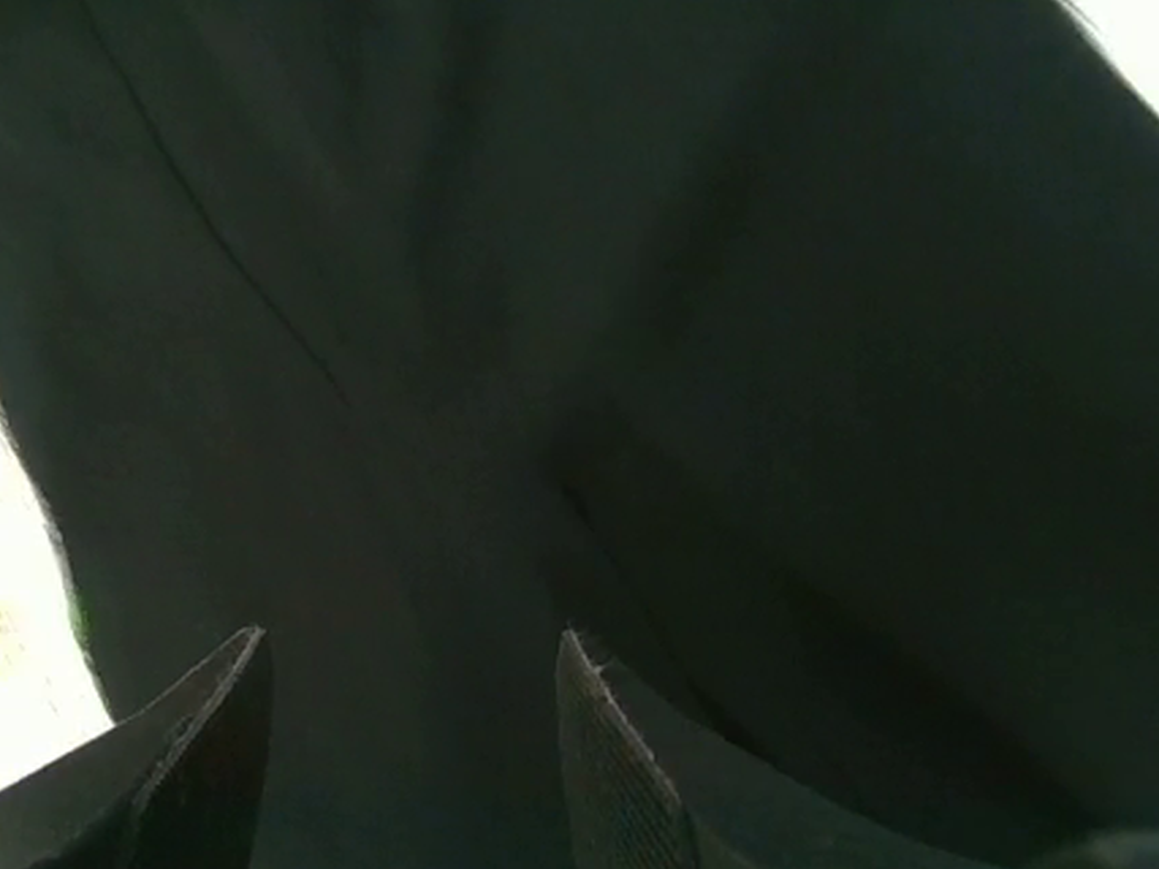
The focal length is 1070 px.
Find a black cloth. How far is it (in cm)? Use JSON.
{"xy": [658, 251], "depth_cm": 20.3}
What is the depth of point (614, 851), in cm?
10.4
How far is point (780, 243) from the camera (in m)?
0.191
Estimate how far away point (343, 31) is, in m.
0.241
